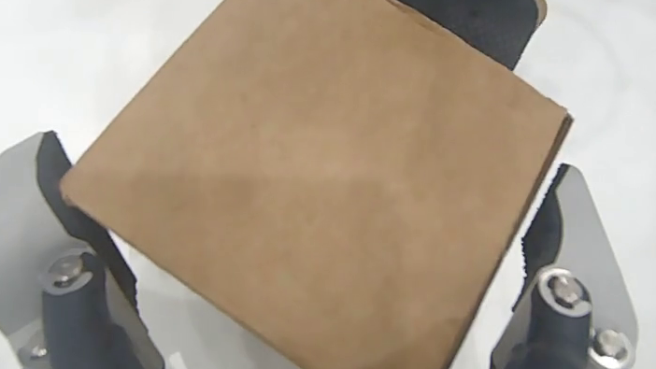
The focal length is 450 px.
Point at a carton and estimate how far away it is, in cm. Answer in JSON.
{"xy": [316, 204], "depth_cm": 8.8}
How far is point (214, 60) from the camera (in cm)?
9.7
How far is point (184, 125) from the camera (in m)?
0.090
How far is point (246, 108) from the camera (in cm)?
9.4
